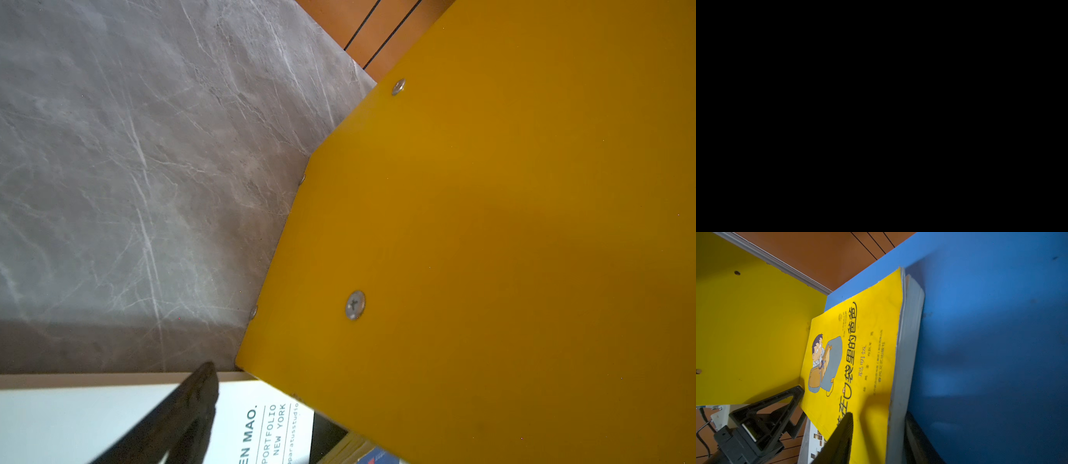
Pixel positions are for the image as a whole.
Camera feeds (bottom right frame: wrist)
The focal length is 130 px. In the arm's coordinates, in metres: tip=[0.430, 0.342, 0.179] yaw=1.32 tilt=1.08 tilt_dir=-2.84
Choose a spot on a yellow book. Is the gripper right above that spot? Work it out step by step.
Yellow book: pixel (857, 352)
Where the gripper would land: (876, 418)
Offset right in the image ≈ -0.018 m
Offset up in the image ≈ 0.050 m
Image right, in the arm's axes = (cos(yaw), sin(yaw)) = (cos(1.32), sin(1.32)) = (0.248, 0.969)
Image up, in the arm's axes = (-sin(yaw), cos(yaw)) = (-0.969, 0.248)
Move = offset right × image right + offset up × image up = -0.018 × (0.248, 0.969) + 0.050 × (-0.969, 0.248) = (-0.053, -0.005) m
Goal = tip + move = (0.430, 0.342) + (-0.053, -0.005) = (0.377, 0.337) m
Length of the move = √((-0.053)² + (-0.005)²) = 0.053 m
Lined up (within 0.02 m)? 0.053 ≥ 0.02, so no
